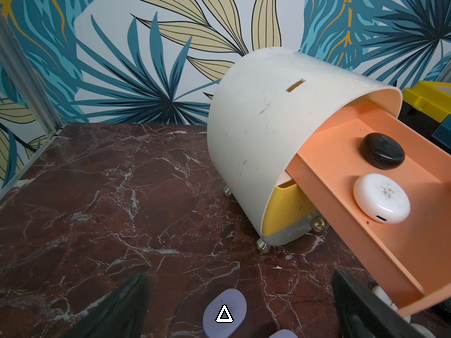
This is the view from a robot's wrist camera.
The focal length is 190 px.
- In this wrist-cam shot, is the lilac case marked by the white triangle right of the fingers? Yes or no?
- no
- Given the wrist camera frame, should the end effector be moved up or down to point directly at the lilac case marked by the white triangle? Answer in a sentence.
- It has to go down to point at the lilac case marked by the white triangle.
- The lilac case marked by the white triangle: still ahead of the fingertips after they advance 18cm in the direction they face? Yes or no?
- no
